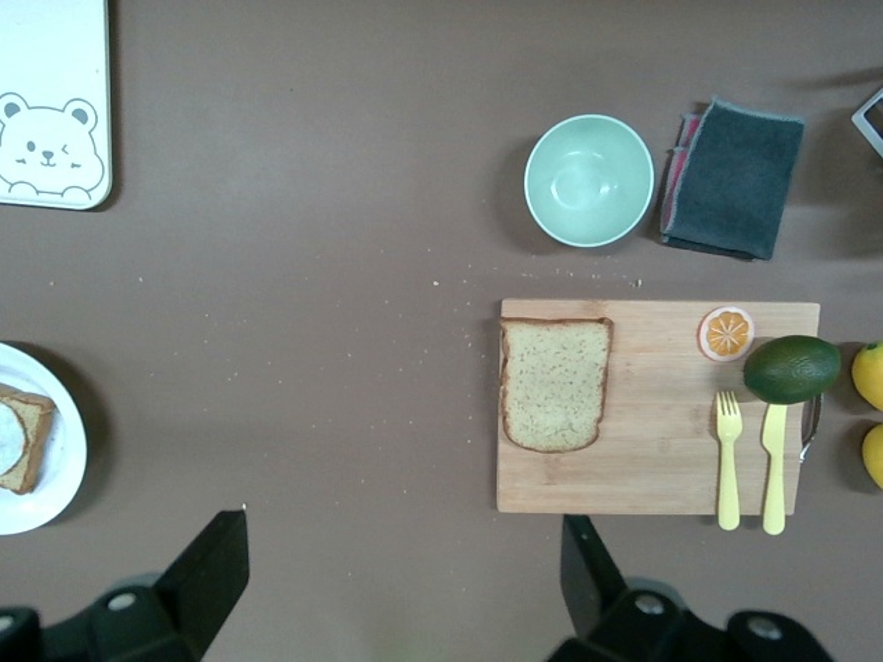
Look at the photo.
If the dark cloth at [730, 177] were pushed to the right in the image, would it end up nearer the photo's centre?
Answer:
no
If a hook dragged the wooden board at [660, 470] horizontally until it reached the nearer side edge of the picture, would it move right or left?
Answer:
right
